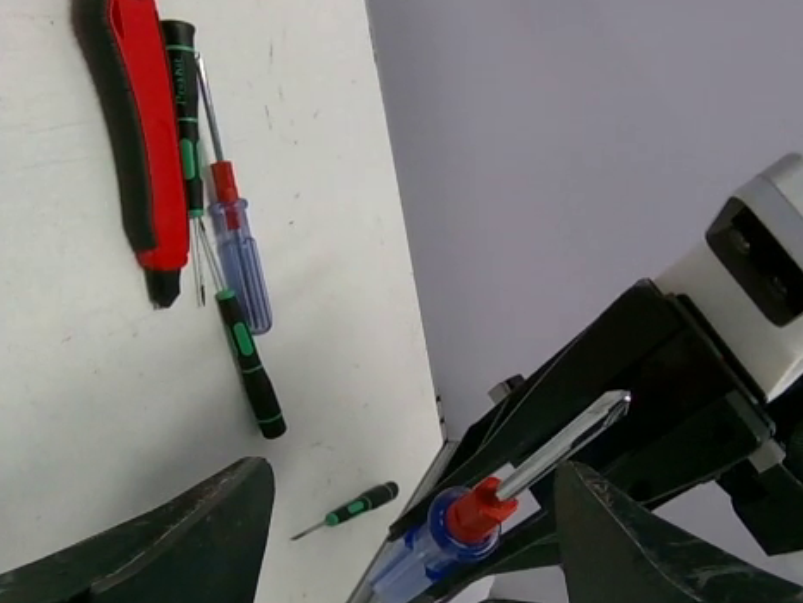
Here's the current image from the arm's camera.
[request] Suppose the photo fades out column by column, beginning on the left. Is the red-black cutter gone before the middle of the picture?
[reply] yes
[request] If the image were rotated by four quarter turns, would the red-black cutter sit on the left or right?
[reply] left
